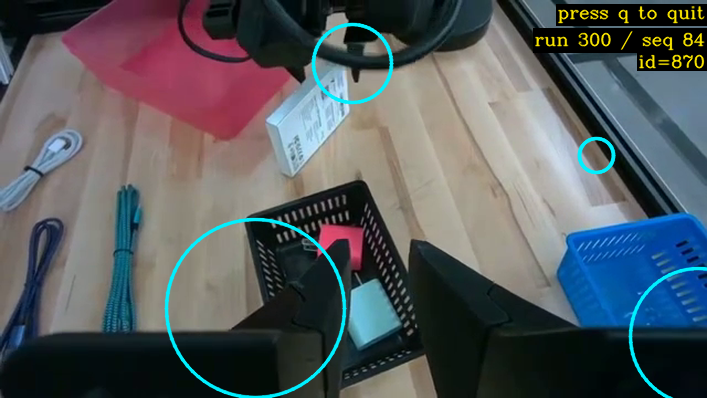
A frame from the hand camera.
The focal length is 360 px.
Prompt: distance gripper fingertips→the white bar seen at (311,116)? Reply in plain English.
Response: Distance from the fingertips to the white bar seen at (311,116): 11.6 inches.

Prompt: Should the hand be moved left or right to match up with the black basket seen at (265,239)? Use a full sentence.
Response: The side of the gripper that the black basket seen at (265,239) is on is the left.

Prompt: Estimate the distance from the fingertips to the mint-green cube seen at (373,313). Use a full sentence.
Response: Distance from the claw tips to the mint-green cube seen at (373,313) is estimated at 7.9 inches.

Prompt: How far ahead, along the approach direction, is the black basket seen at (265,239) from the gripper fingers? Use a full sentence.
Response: The remaining forward travel before the fingers are even with the black basket seen at (265,239) is 8.1 inches.

